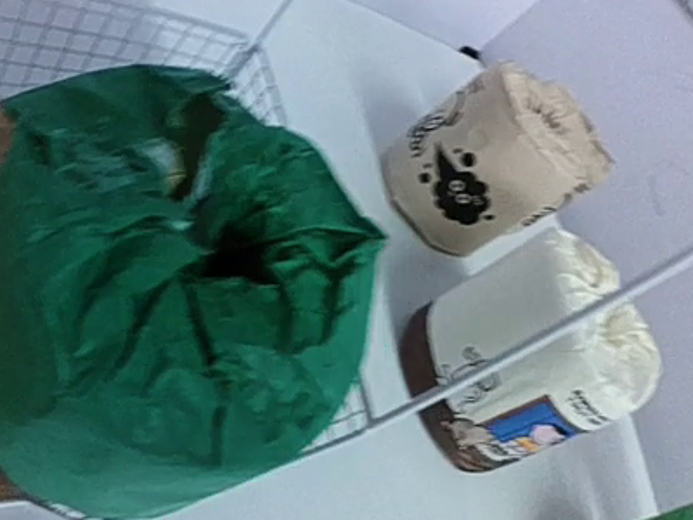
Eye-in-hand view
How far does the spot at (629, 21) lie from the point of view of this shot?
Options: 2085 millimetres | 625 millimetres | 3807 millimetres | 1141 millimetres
625 millimetres

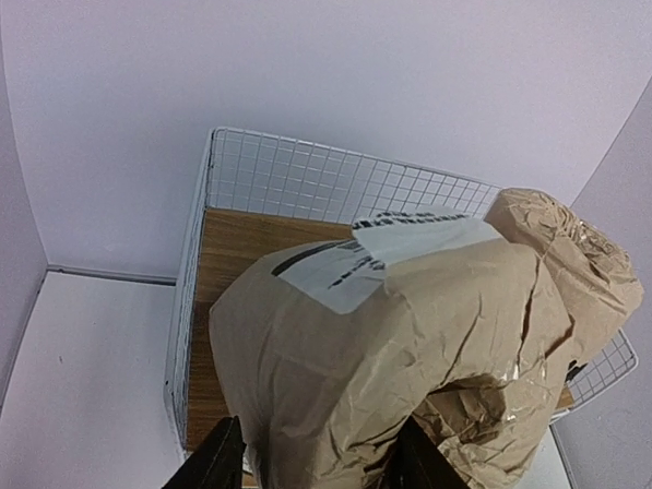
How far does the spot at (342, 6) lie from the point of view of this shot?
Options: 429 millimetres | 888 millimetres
429 millimetres

